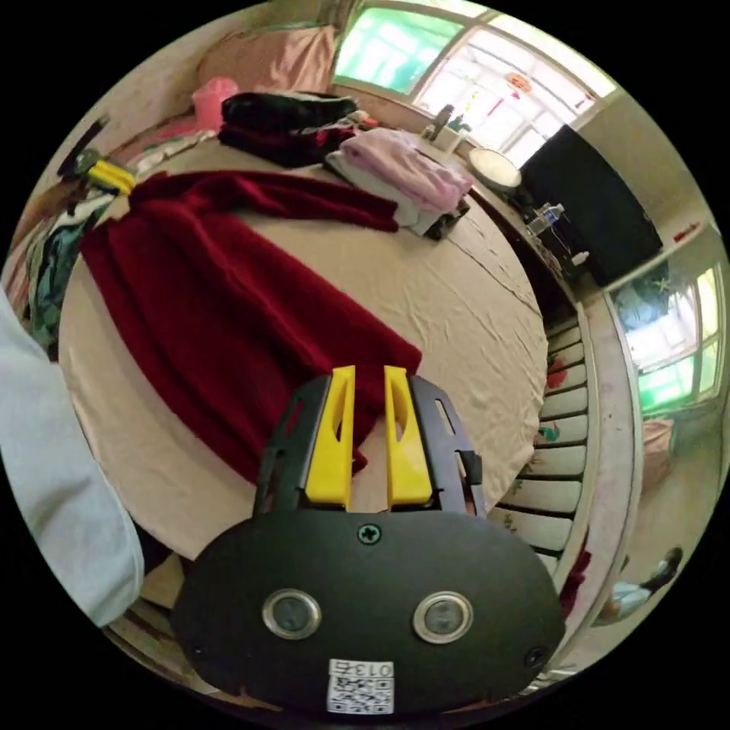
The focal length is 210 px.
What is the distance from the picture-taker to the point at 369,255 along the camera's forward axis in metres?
0.37

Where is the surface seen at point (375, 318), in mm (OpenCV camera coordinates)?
(12, -72, 297)

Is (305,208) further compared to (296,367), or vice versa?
(305,208)

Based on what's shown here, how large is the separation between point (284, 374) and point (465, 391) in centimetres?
30.6

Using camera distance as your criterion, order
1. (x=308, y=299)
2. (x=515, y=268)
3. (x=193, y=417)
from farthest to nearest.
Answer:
(x=515, y=268) > (x=308, y=299) > (x=193, y=417)

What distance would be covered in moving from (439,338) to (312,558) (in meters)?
0.38

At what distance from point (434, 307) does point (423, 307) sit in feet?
0.09

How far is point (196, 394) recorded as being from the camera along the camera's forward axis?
0.643 feet

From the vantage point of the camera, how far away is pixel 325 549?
0.04 m

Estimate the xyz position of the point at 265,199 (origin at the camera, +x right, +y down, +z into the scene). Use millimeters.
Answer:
(-186, -310, 288)

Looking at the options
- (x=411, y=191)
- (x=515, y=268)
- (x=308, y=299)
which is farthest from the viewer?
(x=515, y=268)

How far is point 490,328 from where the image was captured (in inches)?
17.44

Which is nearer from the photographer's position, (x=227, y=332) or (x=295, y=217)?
(x=227, y=332)

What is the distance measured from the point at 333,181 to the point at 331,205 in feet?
0.54

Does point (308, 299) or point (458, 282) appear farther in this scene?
point (458, 282)

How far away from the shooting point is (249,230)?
266 mm

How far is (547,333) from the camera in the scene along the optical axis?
991mm

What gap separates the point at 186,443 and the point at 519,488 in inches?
41.00

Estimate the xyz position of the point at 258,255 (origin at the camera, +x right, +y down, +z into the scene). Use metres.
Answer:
(-0.162, -0.171, 0.267)

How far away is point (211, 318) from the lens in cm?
21.6

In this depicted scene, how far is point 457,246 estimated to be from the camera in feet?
1.63

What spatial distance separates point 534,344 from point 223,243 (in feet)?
2.58

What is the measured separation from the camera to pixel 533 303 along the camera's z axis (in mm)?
596
